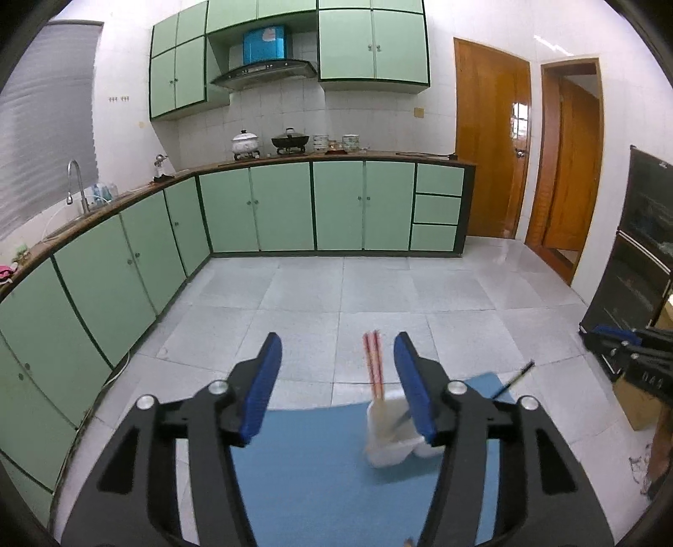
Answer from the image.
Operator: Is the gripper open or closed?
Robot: It is open.
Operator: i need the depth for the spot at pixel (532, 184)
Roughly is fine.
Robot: 2.0m
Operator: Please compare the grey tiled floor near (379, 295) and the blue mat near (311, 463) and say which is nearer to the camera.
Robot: the blue mat
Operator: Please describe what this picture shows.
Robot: The picture shows a kitchen with pale green cabinets, a light tiled floor and wooden doors, with a robotic gripper in the foreground above a blue surface holding a white container of utensils.
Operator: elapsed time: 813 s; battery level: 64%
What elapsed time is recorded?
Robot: The recorded elapsed time is 813 s.
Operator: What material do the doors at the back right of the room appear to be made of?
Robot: They appear to be made of wood.
